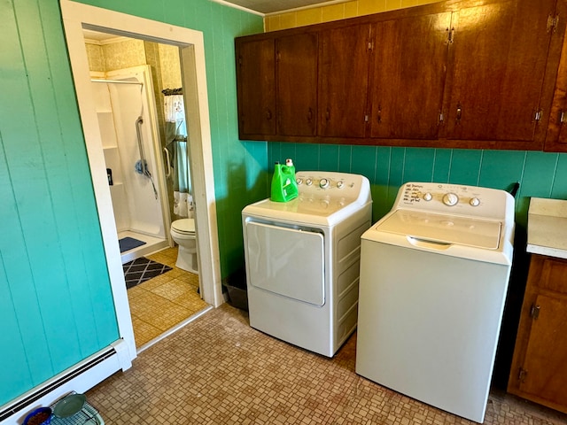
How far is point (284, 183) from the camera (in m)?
2.37
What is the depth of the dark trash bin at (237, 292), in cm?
272.7
